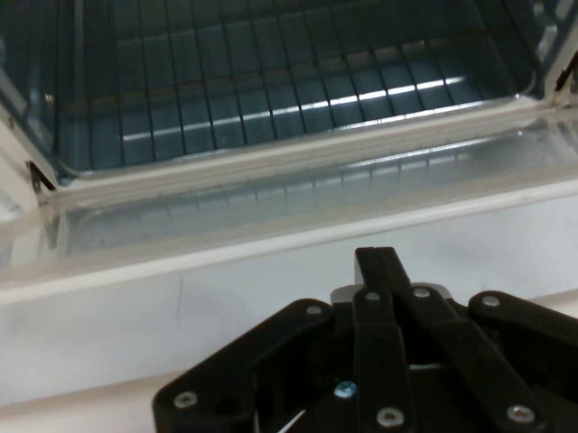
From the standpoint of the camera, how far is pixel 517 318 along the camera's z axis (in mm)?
136

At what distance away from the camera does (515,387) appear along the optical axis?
0.101 metres

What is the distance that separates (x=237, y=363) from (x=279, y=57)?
1.392 ft

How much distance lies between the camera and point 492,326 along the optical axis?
0.457 feet

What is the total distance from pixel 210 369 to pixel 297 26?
0.447 meters

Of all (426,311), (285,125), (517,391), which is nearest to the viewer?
(517,391)

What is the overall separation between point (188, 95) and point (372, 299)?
0.387 metres

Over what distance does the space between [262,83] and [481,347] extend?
0.414 metres

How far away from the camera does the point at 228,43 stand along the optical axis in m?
0.511

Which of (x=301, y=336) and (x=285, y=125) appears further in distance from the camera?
(x=285, y=125)

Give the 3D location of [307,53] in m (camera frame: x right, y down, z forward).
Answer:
(0.016, -0.150, 0.504)

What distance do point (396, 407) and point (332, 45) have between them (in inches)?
17.76

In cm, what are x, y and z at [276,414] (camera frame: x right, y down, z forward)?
(-0.3, 4.7, 13.1)

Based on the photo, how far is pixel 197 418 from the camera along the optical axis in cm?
10.1

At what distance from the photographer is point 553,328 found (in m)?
0.131

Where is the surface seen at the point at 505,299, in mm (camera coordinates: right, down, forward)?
(57, 22, 145)

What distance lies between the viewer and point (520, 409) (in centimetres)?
9.5

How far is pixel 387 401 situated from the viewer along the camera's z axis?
0.099 metres

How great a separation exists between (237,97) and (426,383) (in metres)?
0.408

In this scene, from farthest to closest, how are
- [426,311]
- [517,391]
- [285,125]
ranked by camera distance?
[285,125] > [426,311] > [517,391]

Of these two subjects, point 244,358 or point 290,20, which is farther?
point 290,20

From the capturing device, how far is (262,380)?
0.123 m

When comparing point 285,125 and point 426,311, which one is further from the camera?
point 285,125
